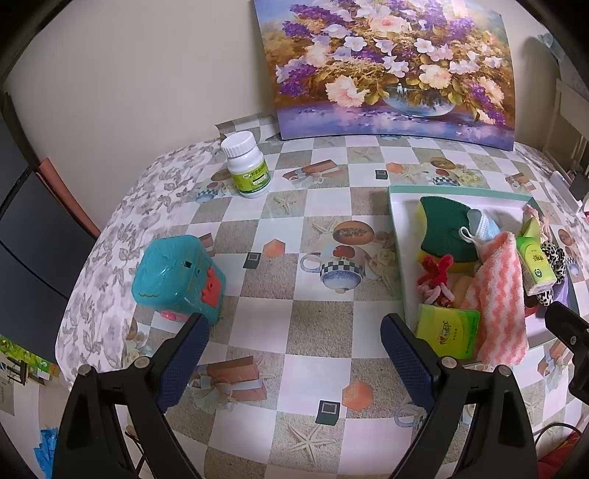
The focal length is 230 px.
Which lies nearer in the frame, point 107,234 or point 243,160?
point 243,160

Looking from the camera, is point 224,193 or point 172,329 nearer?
point 172,329

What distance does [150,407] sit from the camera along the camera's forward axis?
0.04 metres

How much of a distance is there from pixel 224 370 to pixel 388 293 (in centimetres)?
19.9

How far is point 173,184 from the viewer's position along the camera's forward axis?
1.543 ft

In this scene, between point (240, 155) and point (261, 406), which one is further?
point (240, 155)

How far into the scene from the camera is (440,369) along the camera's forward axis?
0.207 ft

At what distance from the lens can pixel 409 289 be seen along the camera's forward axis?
0.728 ft

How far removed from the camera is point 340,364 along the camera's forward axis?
199 millimetres

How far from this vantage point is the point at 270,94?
1.533ft

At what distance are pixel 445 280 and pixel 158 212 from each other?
1.679 feet

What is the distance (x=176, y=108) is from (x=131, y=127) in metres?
0.23

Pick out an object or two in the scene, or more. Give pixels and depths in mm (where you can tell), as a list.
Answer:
- teal toy box (176, 276): 189 mm
- white pill bottle (246, 166): 311 mm
- shallow green-rimmed tray (399, 233)
- pink-and-white zigzag cloth (496, 294)

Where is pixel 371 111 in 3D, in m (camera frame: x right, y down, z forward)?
(0.160, -0.293, 0.380)

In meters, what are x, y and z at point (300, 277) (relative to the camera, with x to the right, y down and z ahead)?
(0.008, 0.028, 0.264)

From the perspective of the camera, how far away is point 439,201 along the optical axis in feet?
0.80

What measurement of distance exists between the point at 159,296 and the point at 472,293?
30.3cm

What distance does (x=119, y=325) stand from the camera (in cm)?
27.5
